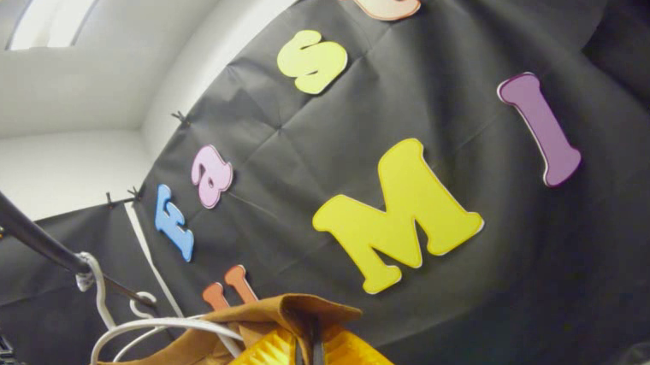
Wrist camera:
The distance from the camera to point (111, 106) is 71.0 inches.
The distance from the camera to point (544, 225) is 18.3 inches.
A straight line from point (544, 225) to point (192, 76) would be 87.7 inches long.
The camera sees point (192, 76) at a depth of 70.1 inches.
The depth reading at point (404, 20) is 24.9 inches.
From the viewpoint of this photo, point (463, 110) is 22.1 inches away.
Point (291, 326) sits 4.3 inches from the camera.
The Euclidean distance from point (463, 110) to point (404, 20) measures 13.8 inches.
